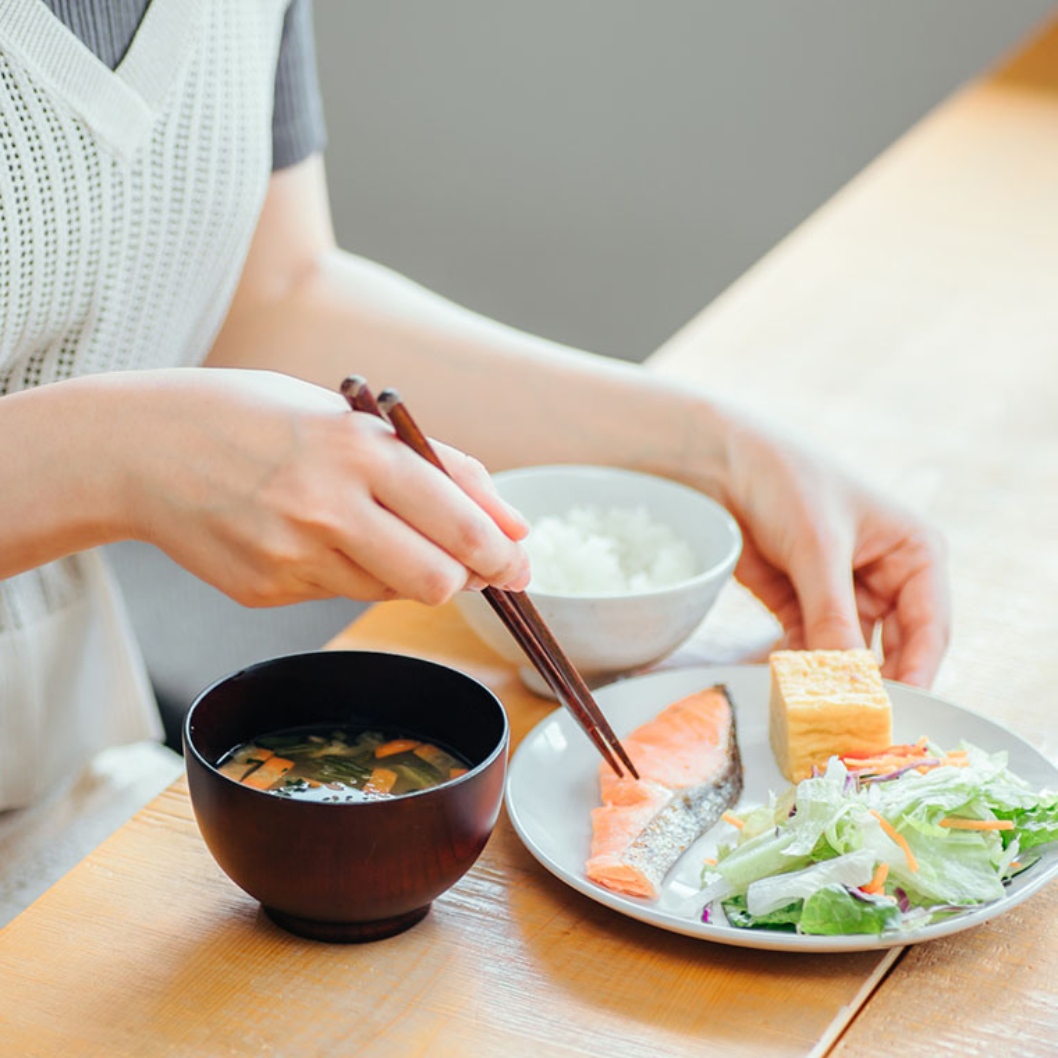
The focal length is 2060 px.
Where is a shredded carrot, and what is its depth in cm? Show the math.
Position in the image: (977, 823)
Edge pixels: (941, 823), (1012, 824)
Size in the image = √((1012 − 941)² + (824 − 823)²) = 71 px
Real size ≈ 2.5 cm
Depth = focal length × real size ÷ size in the image = 2060 × 2.5 ÷ 71 = 72.5 cm
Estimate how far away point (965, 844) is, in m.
0.725
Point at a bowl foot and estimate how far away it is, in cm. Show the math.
Position in the image: (347, 926)
Edge pixels: (277, 925), (425, 916)
Size in the image = √((425 − 277)² + (925 − 916)²) = 148 px
Real size ≈ 5.1 cm
Depth = focal length × real size ÷ size in the image = 2060 × 5.1 ÷ 148 = 71.0 cm
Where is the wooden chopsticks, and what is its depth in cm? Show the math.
Position in the image: (506, 600)
Edge pixels: (358, 375), (634, 776)
Size in the image = √((634 − 358)² + (776 − 375)²) = 487 px
Real size ≈ 18.0 cm
Depth = focal length × real size ÷ size in the image = 2060 × 18.0 ÷ 487 = 76.1 cm
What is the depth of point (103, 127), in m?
0.875
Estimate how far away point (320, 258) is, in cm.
107.4
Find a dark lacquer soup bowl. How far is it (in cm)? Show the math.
Position in the image: (348, 837)
Edge pixels: (195, 806), (501, 776)
Size in the image = √((501 − 195)² + (806 − 776)²) = 307 px
Real size ≈ 10.5 cm
Depth = focal length × real size ÷ size in the image = 2060 × 10.5 ÷ 307 = 70.5 cm
